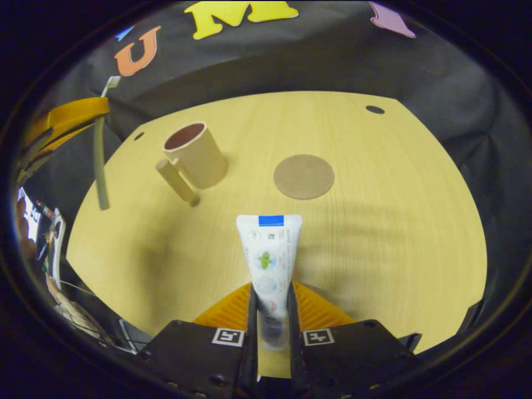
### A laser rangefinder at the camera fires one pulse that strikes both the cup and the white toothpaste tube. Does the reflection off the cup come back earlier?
No

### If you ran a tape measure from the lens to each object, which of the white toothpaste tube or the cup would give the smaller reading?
The white toothpaste tube

